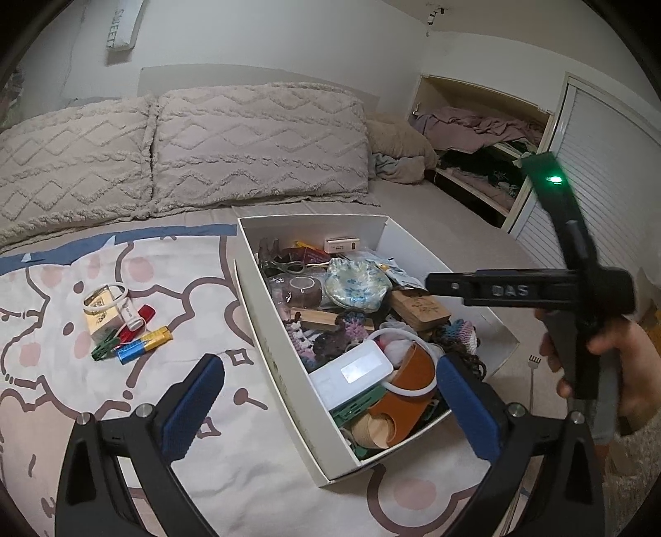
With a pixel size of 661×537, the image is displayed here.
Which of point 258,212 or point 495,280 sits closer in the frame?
point 495,280

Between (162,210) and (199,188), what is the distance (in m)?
0.11

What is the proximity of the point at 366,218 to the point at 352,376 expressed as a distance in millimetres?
286

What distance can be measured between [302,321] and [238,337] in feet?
0.32

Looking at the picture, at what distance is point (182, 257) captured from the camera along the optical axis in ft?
1.16

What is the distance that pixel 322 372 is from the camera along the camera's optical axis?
210 mm

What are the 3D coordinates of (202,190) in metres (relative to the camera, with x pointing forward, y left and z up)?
(0.543, 0.310, 0.230)

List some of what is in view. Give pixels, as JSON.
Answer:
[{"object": "patterned blanket", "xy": [62, 392]}]

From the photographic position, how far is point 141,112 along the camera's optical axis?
16.77 inches

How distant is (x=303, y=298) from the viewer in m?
0.28

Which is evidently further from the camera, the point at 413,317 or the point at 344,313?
the point at 413,317

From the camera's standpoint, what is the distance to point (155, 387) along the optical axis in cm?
21.5

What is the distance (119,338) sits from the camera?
8.87 inches

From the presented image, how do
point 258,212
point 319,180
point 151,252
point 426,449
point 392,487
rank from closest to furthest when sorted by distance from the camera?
1. point 392,487
2. point 426,449
3. point 151,252
4. point 258,212
5. point 319,180

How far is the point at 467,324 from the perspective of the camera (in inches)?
11.03

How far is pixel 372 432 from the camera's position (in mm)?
181

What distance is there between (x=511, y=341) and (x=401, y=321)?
152 millimetres

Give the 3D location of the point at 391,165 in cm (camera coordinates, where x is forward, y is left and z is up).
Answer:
(98.0, -27.2, 50.6)
